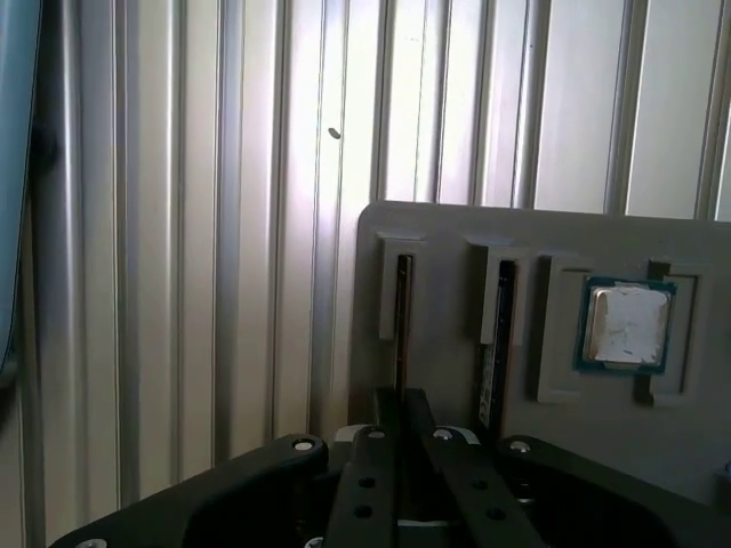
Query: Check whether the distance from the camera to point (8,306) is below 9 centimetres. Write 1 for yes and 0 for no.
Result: 0
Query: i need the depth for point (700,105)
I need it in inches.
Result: 7 inches.
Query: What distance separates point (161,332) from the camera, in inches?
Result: 7 inches.
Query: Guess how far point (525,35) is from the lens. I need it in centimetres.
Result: 18 centimetres.
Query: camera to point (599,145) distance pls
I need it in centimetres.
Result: 18 centimetres.
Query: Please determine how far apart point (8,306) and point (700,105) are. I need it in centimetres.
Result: 27 centimetres.
